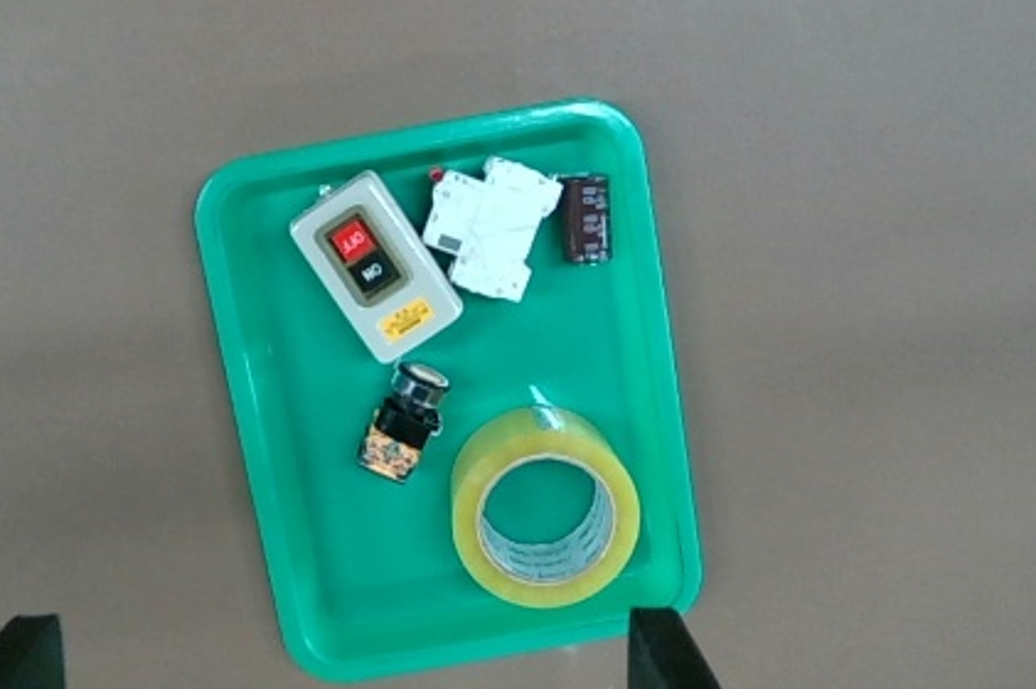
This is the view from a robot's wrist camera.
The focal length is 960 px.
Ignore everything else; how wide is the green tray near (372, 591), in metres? 0.267 m
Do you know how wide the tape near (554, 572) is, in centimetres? 11.0 cm
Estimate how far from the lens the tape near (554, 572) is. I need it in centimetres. 57.7 cm
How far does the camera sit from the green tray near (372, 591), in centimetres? 61.8 cm
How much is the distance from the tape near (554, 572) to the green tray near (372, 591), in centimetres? 12.2 cm
